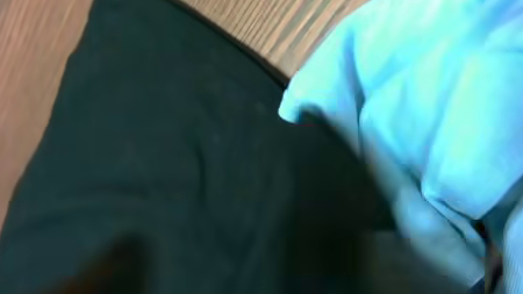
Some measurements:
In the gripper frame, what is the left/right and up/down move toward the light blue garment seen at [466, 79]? 3.2 in right and 0.8 in up, then it's aligned.
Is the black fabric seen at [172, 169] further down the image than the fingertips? No.
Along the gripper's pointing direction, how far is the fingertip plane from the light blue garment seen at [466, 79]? Around 2.6 in to go.
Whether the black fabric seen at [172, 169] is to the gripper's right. no
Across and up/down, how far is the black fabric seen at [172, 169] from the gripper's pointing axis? The alignment correction needed for the black fabric seen at [172, 169] in the gripper frame is 2.3 in left and 2.8 in down.
